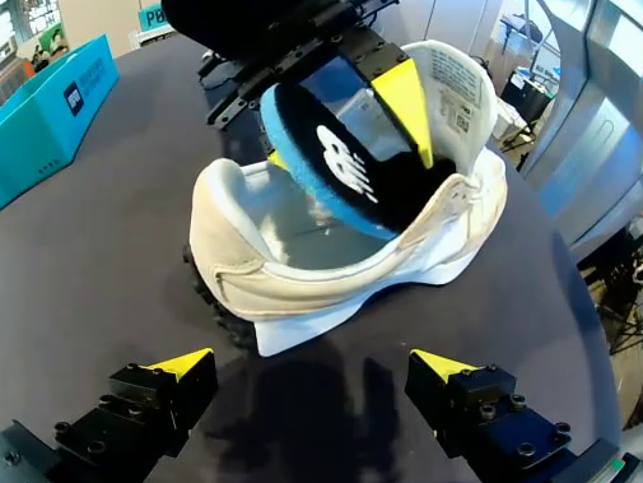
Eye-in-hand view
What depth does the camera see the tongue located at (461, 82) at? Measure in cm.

It's 9.9 centimeters away.

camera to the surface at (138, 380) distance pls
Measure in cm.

It's about 5.9 centimeters away.

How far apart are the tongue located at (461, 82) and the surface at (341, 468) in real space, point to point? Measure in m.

Approximately 0.236 meters.

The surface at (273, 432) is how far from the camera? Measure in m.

0.144 meters or so.

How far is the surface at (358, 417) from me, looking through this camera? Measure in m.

Somewhere near 0.154 meters.

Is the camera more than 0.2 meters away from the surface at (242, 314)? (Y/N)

N

